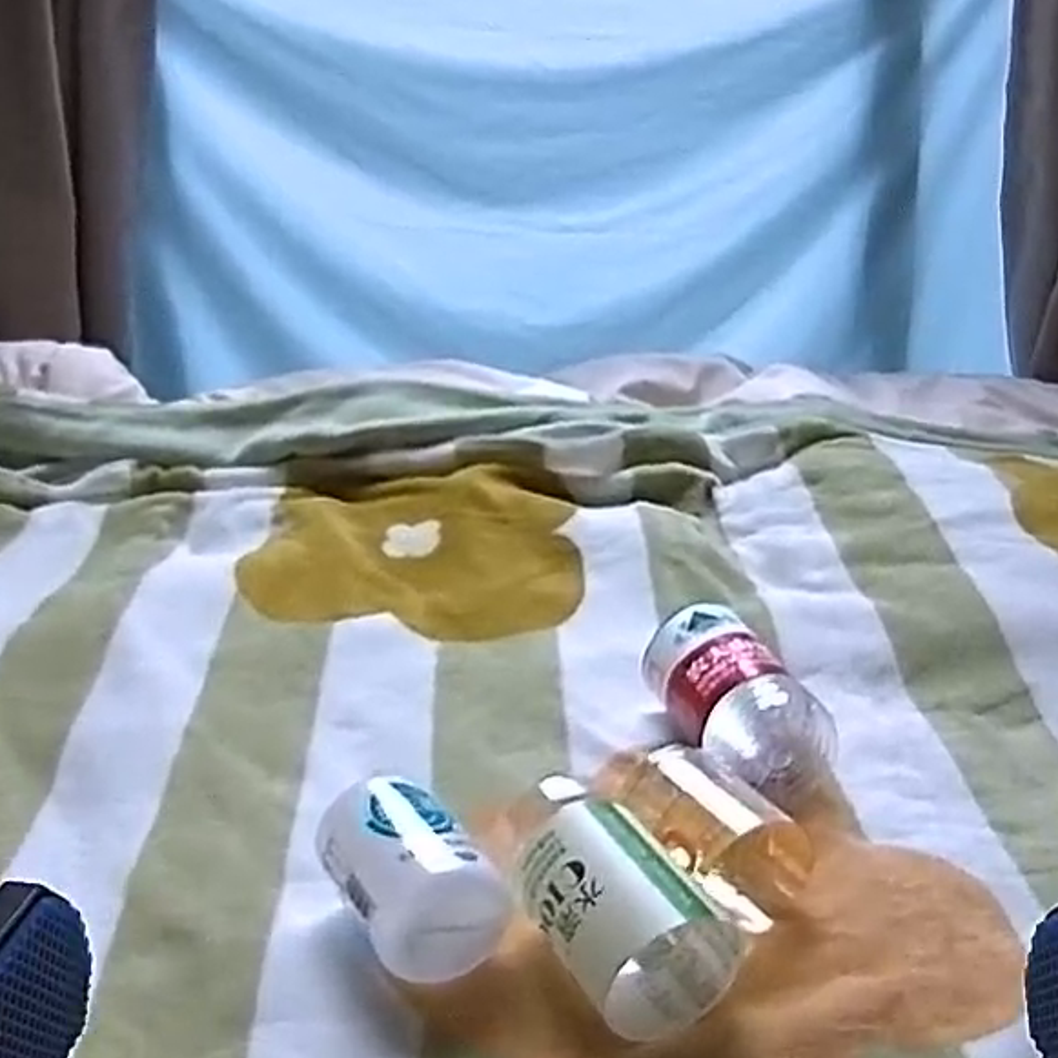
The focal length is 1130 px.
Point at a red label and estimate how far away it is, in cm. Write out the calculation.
Pixel: (720, 665)
Endpoints: (671, 715), (760, 640)
Span in the image = sqrt((760 - 671)^2 + (715 - 640)^2) = 116 px
Physical span ≈ 6.5 cm
Depth = focal length * physical span / span in the image = 1130 * 6.5 / 116 = 63.3 cm
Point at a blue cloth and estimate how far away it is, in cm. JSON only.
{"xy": [527, 130], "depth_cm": 121.4}
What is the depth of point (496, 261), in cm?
127.0
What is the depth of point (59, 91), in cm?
99.5
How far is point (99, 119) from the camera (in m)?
1.028
